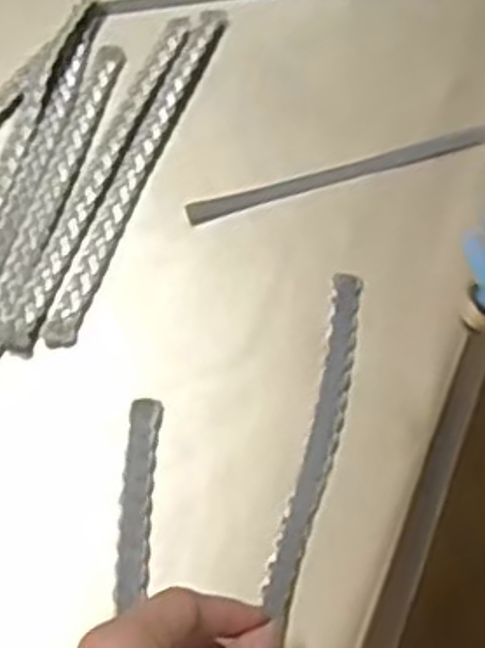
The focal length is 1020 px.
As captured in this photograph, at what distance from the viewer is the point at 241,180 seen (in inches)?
18.77

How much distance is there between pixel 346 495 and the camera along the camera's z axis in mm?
412

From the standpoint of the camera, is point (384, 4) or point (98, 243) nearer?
point (98, 243)

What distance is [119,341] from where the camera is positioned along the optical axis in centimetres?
44.7

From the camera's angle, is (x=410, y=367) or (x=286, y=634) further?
(x=410, y=367)

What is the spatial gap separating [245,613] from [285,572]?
0.038 metres

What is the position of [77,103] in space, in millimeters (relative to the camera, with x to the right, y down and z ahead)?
(-78, -104, 497)

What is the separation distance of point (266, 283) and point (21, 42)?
17.5cm

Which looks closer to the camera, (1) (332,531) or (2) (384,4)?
(1) (332,531)

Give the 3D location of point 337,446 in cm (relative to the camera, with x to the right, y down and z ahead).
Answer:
(4.0, 5.1, 42.2)

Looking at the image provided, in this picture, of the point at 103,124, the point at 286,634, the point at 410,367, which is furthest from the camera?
the point at 103,124

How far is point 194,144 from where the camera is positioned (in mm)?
486

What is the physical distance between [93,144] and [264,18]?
0.361 ft

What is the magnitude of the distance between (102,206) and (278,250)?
8.3 centimetres

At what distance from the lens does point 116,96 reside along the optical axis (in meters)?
0.499

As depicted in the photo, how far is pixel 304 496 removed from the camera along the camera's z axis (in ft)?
1.353

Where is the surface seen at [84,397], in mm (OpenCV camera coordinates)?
(-67, 32, 437)

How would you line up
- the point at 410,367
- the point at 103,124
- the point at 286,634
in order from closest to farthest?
the point at 286,634, the point at 410,367, the point at 103,124

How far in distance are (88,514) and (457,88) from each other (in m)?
0.267

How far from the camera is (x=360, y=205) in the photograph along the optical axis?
47.7 cm

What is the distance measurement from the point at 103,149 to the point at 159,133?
0.090 ft

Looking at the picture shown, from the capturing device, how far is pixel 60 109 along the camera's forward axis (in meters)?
0.495

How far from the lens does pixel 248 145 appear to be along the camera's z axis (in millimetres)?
487
